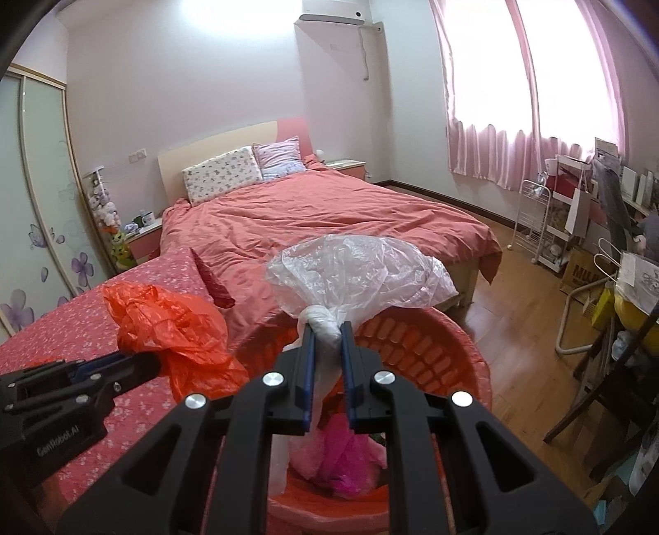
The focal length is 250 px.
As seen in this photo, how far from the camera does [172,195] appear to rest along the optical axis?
1.954 metres

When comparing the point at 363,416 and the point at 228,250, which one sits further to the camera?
the point at 228,250

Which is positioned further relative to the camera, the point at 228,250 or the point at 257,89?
the point at 257,89

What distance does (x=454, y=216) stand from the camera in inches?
41.01

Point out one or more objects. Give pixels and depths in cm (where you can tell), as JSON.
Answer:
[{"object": "bed", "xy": [321, 218], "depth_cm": 122.1}, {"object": "wire rack", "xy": [531, 222]}, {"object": "basket", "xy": [453, 354], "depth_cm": 24.0}, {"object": "clear plastic bag", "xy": [358, 276]}]

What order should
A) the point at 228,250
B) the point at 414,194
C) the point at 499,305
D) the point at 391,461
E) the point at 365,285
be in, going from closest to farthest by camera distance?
the point at 391,461, the point at 365,285, the point at 228,250, the point at 499,305, the point at 414,194

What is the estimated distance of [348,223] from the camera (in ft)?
3.724

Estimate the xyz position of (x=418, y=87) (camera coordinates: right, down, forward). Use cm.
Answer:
(98.4, -197.8, 210.2)

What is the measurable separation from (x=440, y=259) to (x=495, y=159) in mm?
1660

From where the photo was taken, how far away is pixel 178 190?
196.1cm

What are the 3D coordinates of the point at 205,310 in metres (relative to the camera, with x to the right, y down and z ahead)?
(-0.097, 0.032, 0.182)

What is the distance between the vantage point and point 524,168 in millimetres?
1444

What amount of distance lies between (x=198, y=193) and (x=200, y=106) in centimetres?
89.4

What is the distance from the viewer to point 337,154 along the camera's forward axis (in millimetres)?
2689

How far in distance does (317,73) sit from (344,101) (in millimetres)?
459

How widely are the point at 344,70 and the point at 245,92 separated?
1.168 m

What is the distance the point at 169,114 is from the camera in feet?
5.517

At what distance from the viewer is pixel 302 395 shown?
0.241ft
